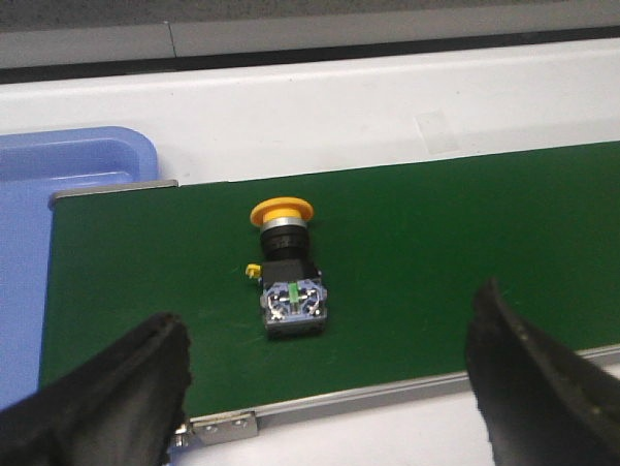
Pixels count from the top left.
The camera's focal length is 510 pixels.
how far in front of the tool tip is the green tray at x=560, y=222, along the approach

20.9 centimetres or so.

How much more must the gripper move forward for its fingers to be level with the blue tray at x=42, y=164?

27.3 centimetres along the approach axis.

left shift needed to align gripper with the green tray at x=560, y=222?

No.

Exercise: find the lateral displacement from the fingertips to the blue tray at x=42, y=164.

About 20.6 centimetres to the left.

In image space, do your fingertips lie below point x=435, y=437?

No.

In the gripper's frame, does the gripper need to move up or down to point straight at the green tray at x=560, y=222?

Go down.

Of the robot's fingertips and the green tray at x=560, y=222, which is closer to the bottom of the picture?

The robot's fingertips are nearer the bottom of the picture than the green tray at x=560, y=222.

